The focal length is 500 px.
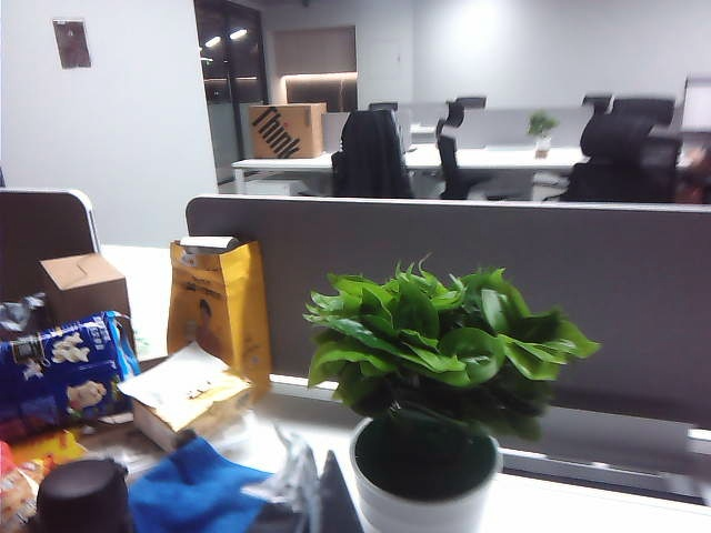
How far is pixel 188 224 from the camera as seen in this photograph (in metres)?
0.852

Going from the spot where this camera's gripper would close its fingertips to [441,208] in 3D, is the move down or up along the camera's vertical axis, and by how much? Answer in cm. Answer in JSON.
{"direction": "up", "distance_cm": 12.5}

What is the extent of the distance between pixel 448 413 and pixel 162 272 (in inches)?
54.15

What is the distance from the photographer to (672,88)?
3.913 meters

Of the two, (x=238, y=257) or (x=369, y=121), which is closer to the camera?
(x=238, y=257)

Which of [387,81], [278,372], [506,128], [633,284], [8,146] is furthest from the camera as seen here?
[387,81]

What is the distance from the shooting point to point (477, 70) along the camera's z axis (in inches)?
169.29

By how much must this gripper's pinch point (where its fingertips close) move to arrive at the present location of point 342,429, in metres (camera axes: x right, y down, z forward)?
(-0.026, 0.219, 0.707)

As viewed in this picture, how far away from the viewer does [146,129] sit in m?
2.855

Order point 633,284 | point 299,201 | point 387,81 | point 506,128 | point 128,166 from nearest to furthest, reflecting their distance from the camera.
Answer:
1. point 633,284
2. point 299,201
3. point 128,166
4. point 506,128
5. point 387,81

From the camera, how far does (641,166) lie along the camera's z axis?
1.738m

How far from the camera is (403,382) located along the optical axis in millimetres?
434

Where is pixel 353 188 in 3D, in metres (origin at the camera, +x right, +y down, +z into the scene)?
(-0.061, -0.435, 2.747)

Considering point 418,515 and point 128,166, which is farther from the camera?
point 128,166

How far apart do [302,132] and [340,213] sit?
138.16 inches

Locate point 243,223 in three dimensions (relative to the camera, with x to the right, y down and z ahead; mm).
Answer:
(-198, -72, 825)

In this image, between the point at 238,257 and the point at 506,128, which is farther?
the point at 506,128

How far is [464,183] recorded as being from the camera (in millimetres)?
2798

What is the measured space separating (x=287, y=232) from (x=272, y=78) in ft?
14.499

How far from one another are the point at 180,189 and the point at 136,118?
0.477 metres

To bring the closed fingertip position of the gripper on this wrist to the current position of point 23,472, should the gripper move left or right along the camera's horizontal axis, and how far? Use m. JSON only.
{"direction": "left", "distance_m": 0.388}

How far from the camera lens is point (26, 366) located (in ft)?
2.249

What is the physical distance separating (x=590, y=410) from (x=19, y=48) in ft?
8.988

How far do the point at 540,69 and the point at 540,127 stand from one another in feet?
3.632

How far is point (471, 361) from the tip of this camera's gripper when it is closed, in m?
0.328

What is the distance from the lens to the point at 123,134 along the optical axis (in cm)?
275.5

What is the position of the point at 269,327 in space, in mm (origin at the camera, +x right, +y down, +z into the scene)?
(-167, 104, 881)
